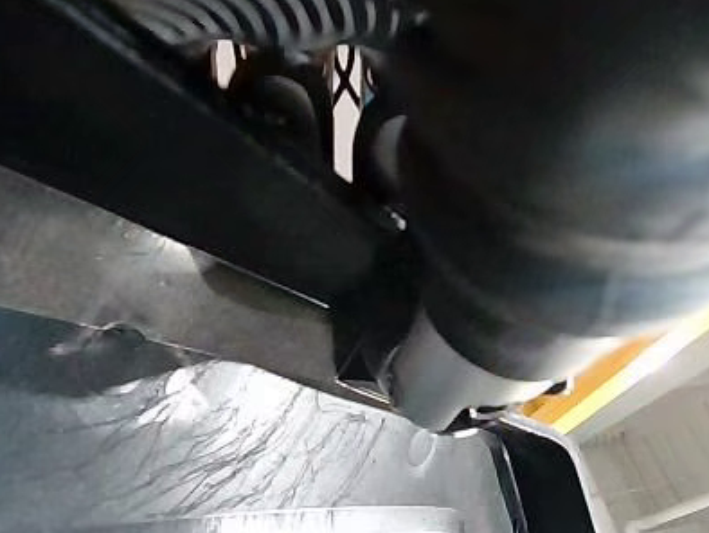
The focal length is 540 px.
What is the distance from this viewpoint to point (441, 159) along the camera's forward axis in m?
0.067

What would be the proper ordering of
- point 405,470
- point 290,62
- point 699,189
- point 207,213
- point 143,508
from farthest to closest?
1. point 405,470
2. point 143,508
3. point 290,62
4. point 207,213
5. point 699,189

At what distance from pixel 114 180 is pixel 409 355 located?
0.171ft

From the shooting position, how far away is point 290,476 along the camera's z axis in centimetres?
14.9

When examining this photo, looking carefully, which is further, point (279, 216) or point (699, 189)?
point (279, 216)

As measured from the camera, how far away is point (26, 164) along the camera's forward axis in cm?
7.1

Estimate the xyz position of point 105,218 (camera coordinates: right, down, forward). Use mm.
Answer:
(-42, -8, 92)

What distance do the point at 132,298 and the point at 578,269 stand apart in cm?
7.2

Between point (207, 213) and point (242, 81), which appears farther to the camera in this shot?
point (242, 81)

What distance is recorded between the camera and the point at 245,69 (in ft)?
0.346

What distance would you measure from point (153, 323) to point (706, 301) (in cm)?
8.9

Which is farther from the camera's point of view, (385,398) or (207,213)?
(385,398)

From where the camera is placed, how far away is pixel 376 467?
16.8 centimetres

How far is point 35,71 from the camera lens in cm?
6.3

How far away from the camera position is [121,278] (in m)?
0.093

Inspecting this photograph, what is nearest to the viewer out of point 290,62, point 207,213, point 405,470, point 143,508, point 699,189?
point 699,189

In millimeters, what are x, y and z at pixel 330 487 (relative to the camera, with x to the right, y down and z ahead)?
(-7, 66, 157)

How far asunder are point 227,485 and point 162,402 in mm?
32

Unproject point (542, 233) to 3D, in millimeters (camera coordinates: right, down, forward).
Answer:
(22, -4, 63)

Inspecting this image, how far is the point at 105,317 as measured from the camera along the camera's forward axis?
0.334 ft

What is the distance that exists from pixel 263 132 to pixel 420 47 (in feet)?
0.082

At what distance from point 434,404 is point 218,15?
0.070 m

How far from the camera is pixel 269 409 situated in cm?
14.2
